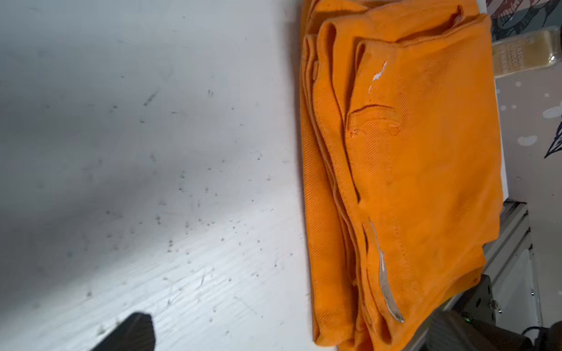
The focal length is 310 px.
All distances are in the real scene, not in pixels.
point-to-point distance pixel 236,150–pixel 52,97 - 0.09 meters
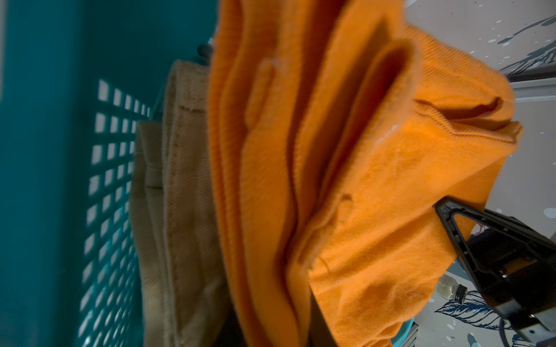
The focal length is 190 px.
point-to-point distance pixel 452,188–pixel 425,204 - 0.03 meters
